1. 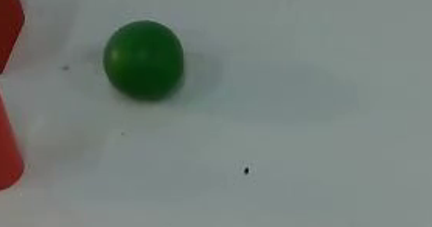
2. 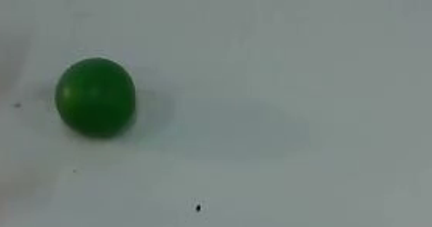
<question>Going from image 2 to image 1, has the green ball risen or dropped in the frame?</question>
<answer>Risen</answer>
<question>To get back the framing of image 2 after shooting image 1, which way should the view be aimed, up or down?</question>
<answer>Up</answer>
